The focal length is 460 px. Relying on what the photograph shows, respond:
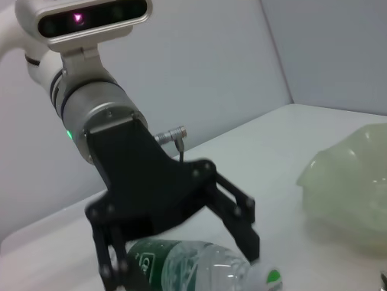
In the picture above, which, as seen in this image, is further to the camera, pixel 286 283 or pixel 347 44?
pixel 347 44

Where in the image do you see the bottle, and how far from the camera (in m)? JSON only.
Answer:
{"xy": [191, 276], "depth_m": 0.394}

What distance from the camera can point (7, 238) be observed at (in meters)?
0.80

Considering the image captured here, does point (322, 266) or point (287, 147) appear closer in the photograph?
point (322, 266)

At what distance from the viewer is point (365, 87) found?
70.9 centimetres

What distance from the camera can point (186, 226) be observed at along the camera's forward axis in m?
0.59

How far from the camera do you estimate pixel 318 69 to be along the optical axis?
80.3 centimetres

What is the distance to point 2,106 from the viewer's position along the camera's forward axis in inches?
30.95

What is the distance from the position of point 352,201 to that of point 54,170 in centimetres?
54.6

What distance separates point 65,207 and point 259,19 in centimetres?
50.4

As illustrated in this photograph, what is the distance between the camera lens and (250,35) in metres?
0.89

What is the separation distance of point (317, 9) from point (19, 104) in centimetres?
51.1

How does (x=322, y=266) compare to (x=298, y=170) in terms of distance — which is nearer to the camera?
(x=322, y=266)

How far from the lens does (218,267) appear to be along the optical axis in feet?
1.27

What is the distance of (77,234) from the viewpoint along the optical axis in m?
0.70

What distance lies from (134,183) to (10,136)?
1.848ft

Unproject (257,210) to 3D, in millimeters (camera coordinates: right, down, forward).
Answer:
(78, 79, 561)

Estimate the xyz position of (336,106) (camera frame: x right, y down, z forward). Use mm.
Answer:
(250, -68, 804)
